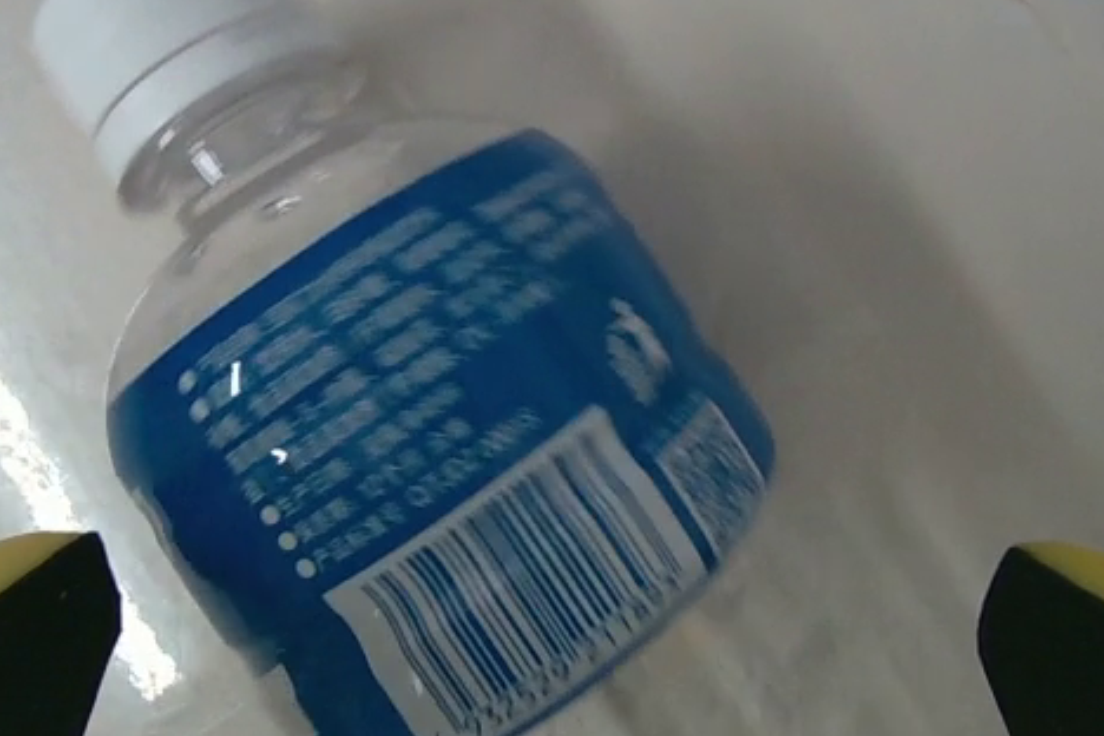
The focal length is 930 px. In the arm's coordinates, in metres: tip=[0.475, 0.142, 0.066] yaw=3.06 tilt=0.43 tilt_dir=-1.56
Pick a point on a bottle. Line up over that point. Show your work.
Bottle: at (437, 449)
Where the gripper would land: (548, 581)
Gap right in the picture ≈ -0.008 m
Gap up in the picture ≈ 0.017 m
Picture right, in the arm's axes = (cos(yaw), sin(yaw)) = (cos(3.06), sin(3.06)) = (-0.997, 0.082)
Picture up, in the arm's axes = (-sin(yaw), cos(yaw)) = (-0.082, -0.997)
Move = gap right × picture right + gap up × picture up = -0.008 × (-0.997, 0.082) + 0.017 × (-0.082, -0.997) = (0.007, -0.018) m
New position = tip + move = (0.475, 0.142) + (0.007, -0.018) = (0.482, 0.124) m
Distance to move = √(0.007² + (-0.018)²) = 0.019 m
Lined up before the move (within 0.02 m)? 0.019 < 0.02, so yes
